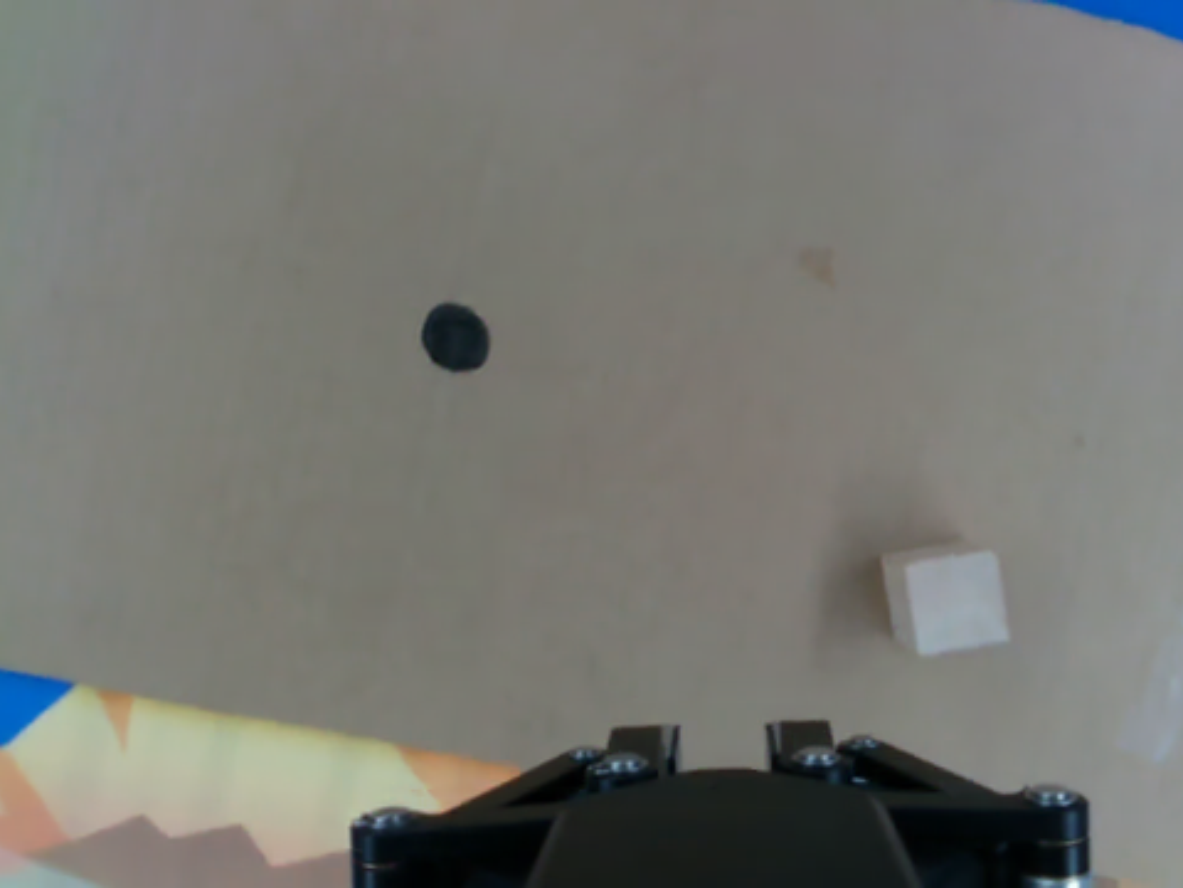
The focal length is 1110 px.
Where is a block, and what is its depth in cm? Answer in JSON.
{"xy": [945, 578], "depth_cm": 35.2}
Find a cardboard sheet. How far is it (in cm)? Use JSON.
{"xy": [895, 262], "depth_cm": 38.2}
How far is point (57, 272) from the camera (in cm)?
35.3
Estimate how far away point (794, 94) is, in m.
0.379
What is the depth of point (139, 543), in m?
0.356
